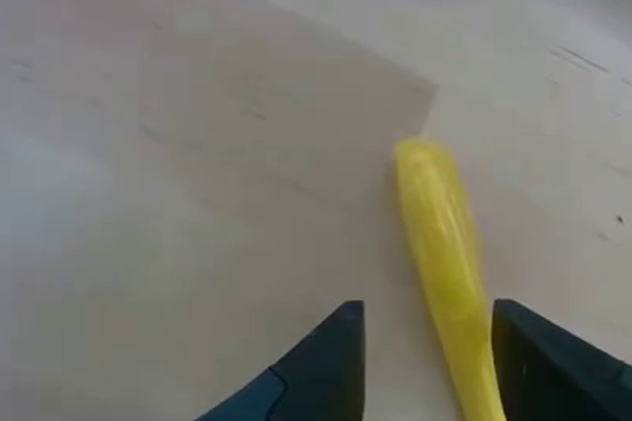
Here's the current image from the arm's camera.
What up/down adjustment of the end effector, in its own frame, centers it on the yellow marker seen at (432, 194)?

Go 0.022 meters up.

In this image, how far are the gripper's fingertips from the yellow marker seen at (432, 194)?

0.032 meters, roughly.

